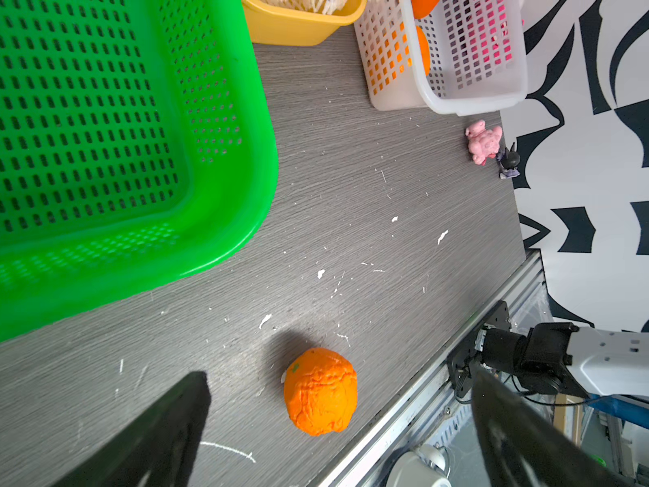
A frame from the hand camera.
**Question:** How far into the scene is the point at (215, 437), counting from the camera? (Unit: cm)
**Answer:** 24.8 centimeters

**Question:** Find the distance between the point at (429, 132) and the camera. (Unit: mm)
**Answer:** 419 millimeters

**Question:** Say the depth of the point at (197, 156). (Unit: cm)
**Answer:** 22.3 centimeters

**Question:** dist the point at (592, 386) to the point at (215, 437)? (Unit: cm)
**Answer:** 43.9 centimeters

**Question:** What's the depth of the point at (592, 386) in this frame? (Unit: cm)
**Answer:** 33.4 centimeters

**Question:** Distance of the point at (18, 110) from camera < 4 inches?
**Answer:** no

